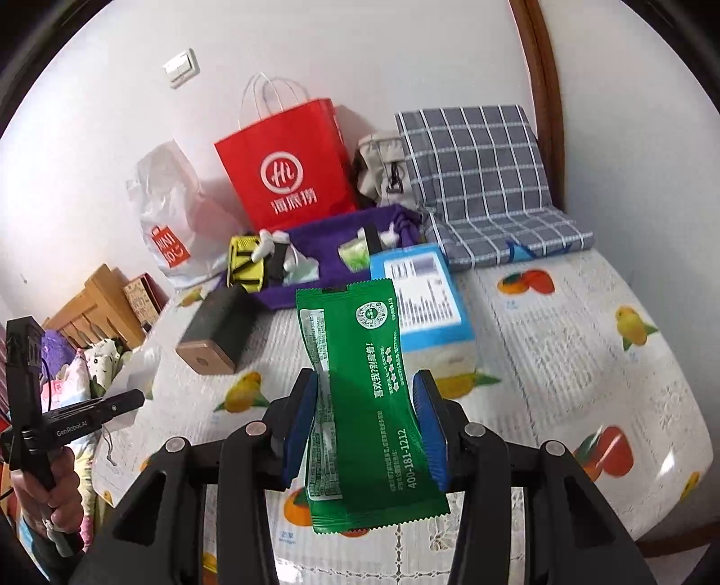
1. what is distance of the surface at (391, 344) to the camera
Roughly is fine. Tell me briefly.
13 cm or so.
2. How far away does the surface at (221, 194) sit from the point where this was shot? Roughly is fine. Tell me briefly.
I'd say 60 cm.
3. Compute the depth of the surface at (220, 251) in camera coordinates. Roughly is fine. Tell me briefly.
53 cm from the camera.
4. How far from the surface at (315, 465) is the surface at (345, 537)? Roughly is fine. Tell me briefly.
Around 14 cm, point to point.
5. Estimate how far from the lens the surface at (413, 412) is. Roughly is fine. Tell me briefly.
Somewhere near 11 cm.
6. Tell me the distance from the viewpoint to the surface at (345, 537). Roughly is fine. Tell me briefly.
The surface at (345, 537) sits about 17 cm away.
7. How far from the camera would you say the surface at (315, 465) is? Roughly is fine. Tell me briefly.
The depth is 10 cm.
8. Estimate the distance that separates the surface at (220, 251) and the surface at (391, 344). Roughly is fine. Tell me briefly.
Around 53 cm, point to point.
